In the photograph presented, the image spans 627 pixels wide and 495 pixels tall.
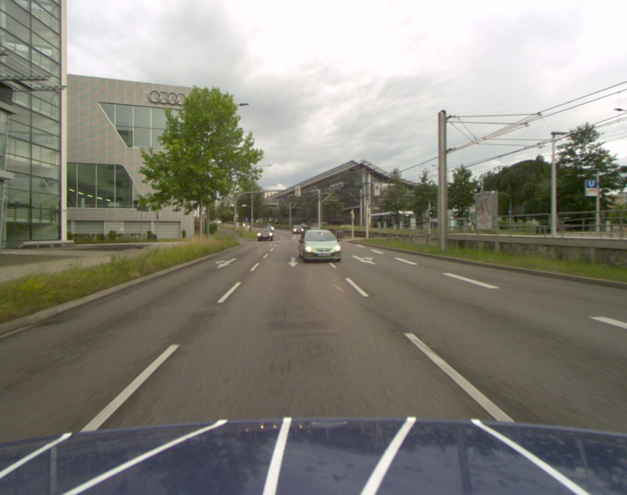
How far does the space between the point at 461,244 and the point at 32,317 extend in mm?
19150

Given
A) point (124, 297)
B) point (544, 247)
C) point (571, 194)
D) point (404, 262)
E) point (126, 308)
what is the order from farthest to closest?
point (571, 194) → point (404, 262) → point (544, 247) → point (124, 297) → point (126, 308)

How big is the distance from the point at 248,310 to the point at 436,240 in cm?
1764

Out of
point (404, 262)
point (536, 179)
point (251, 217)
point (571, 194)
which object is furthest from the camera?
point (251, 217)

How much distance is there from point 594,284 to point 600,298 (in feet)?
4.92

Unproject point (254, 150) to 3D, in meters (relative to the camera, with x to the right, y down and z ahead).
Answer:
(-4.52, -7.26, 26.89)

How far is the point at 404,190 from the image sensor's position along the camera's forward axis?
254 feet

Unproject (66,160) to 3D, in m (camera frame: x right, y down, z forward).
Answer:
(-19.84, -6.95, 27.75)

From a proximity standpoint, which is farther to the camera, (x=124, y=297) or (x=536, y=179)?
(x=536, y=179)

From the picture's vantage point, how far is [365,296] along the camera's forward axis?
364 inches

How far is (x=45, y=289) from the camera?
800cm

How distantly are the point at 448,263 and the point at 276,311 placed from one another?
1073 cm

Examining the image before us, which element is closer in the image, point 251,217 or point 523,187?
point 523,187

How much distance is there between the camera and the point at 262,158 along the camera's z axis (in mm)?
25131

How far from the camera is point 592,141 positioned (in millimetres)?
39491

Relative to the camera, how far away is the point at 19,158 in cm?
2397

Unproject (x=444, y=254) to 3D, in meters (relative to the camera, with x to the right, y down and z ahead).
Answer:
(6.32, 0.29, 18.50)

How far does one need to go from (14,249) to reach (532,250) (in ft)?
94.1

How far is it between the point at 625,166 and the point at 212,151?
33.5 meters

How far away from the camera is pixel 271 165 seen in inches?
2270

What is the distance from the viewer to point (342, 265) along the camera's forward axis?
52.0ft

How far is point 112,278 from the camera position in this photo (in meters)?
10.7

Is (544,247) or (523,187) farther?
(523,187)
